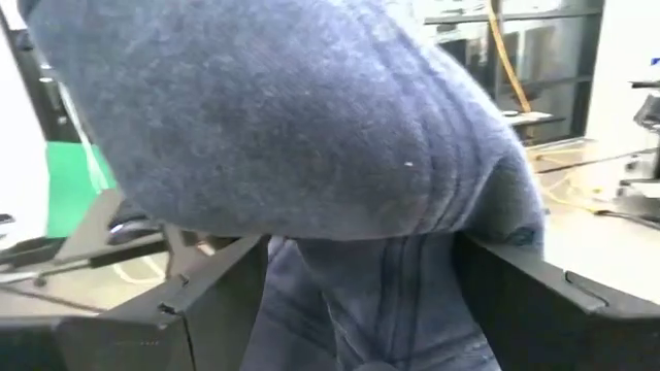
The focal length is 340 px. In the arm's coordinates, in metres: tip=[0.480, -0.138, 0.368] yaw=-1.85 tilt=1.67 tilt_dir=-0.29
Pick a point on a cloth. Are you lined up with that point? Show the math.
Cloth: at (290, 124)
Where the gripper would land if lowered vertically: (370, 263)
Error right in the picture ≈ -0.016 m
Error up in the picture ≈ -0.032 m (measured parallel to the ground, though from here the point appears above the landing spot)
Picture right, in the arm's axes = (cos(yaw), sin(yaw)) = (cos(-1.85), sin(-1.85)) = (-0.276, -0.961)
Picture up, in the arm's axes = (-sin(yaw), cos(yaw)) = (0.961, -0.276)
Move = error right × picture right + error up × picture up = -0.016 × (-0.276, -0.961) + (-0.032) × (0.961, -0.276) = (-0.026, 0.024) m
New position = tip + move = (0.480, -0.138) + (-0.026, 0.024) = (0.454, -0.114) m
Distance to move = √((-0.026)² + 0.024²) = 0.035 m
Lined up (within 0.02 m)? 0.035 ≥ 0.02, so no
